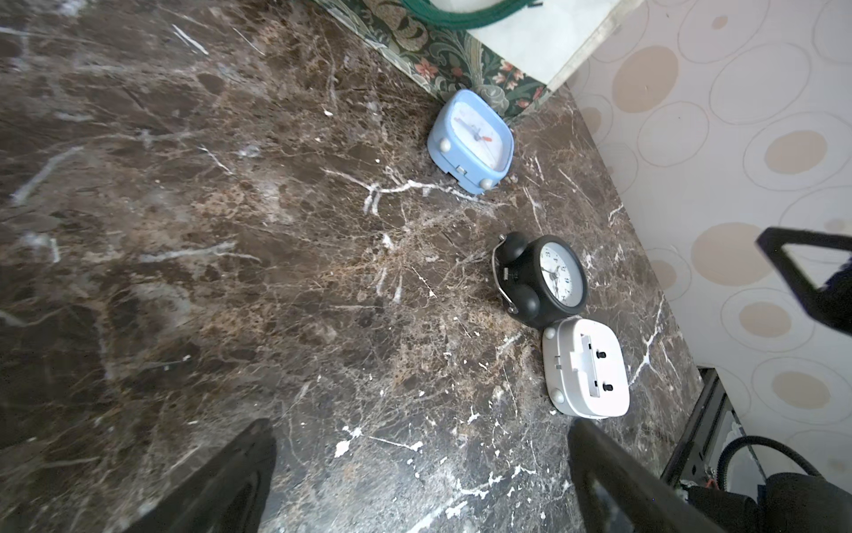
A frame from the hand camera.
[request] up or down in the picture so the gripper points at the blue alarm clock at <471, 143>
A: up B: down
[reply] A: up
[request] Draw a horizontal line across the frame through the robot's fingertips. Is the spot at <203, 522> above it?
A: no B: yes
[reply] A: no
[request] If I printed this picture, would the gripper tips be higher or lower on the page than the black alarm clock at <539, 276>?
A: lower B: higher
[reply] A: lower
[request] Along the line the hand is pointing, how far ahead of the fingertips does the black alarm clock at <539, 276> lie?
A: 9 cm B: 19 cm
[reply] B: 19 cm
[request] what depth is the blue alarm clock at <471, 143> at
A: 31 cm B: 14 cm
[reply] A: 31 cm
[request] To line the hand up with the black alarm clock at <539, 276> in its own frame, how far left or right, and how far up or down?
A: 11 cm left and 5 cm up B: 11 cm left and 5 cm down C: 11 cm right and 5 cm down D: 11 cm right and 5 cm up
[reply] C: 11 cm right and 5 cm down
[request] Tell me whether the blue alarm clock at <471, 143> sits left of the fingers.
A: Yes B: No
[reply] B: No
